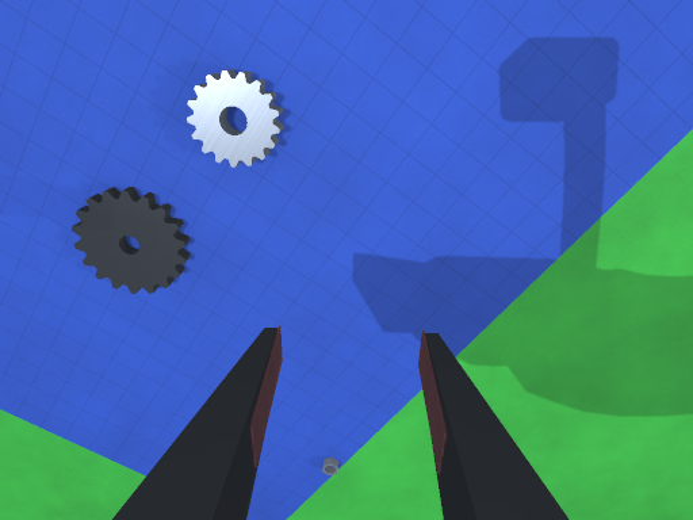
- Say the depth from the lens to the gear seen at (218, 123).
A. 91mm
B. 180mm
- B
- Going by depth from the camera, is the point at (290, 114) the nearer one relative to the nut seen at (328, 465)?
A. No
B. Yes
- B
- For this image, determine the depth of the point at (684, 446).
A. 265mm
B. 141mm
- A
